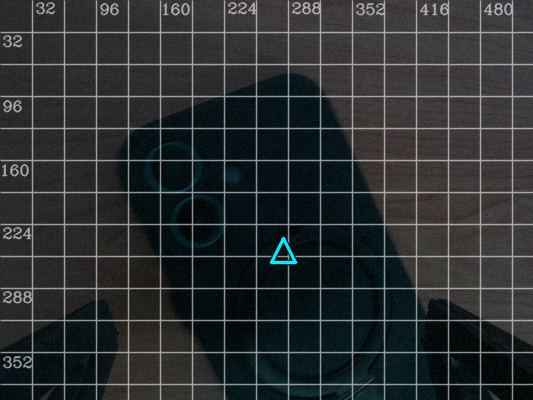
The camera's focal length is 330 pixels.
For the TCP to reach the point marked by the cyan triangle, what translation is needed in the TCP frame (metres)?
0.005m right, 0.014m up, 0.016m forward
